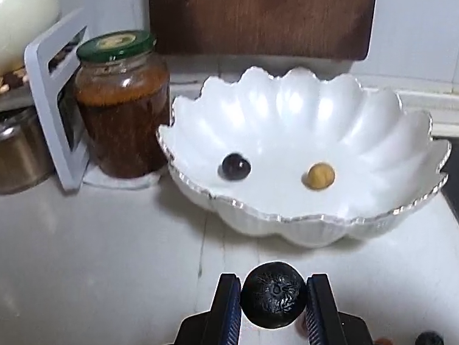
If you walked around to the far side and faced the camera, would the tan ball be on your left or right relative to the dark grape at column 233, row 167?
left
If someone pokes the left side of the black berry from the camera's perspective, does it slide farther or closer with respect to the jar?
farther
If the image were rotated 180 degrees in its own plane, which side of the black berry would the jar be on, right or left?
right
To swap the places of the tan ball and the dark grape at column 233, row 167, which way in the image must the dark grape at column 233, row 167 move, right or left?
right
Sorting items by how far they are from the camera, closest first, does the black berry come after the jar?
no
To bring the camera into contact with one of the black berry or the dark grape at column 233, row 167, which needs more travel?
the dark grape
